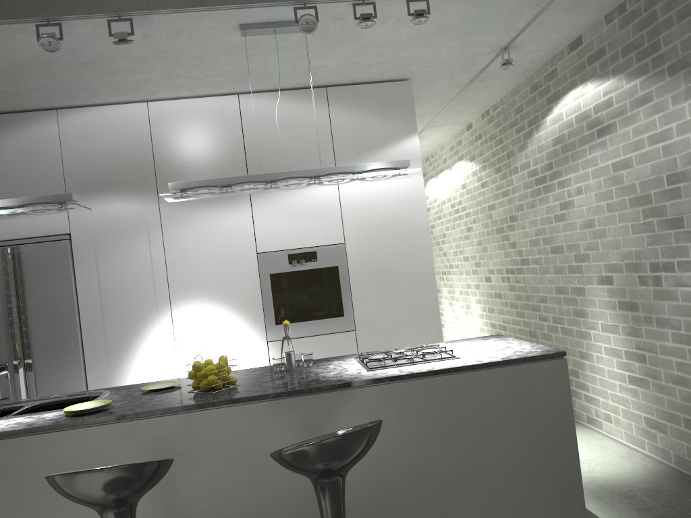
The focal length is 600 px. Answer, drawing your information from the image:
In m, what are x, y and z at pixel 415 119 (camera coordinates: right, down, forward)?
(0.57, -1.14, 4.87)

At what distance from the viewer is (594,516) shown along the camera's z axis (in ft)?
10.8

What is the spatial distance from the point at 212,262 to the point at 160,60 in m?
1.53

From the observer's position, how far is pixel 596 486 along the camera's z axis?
145 inches

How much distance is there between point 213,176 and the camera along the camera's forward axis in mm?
4669

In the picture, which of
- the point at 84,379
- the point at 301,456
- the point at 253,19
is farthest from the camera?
the point at 84,379

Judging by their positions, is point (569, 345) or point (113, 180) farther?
point (569, 345)

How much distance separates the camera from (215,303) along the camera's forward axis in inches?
183

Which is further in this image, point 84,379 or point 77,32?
point 84,379

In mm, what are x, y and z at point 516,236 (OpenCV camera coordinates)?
(1679, -222, 5874)

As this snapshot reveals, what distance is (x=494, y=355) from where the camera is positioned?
3096mm

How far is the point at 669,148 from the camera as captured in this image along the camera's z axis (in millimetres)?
3525

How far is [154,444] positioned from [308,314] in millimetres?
2111

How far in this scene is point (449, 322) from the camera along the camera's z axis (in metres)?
8.58

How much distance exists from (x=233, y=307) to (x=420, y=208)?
1.69 m

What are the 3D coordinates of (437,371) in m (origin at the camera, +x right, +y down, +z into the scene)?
(0.44, 0.54, 2.89)

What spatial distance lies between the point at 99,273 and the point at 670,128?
401 cm

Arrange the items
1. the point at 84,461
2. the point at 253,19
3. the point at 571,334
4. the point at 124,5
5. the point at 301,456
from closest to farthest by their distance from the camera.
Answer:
1. the point at 301,456
2. the point at 84,461
3. the point at 124,5
4. the point at 253,19
5. the point at 571,334

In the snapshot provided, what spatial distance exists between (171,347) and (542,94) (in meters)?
3.65

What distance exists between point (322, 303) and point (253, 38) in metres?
2.04

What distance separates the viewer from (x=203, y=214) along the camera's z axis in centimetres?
465

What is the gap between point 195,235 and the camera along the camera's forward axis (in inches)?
183

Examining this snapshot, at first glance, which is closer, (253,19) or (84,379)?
(253,19)
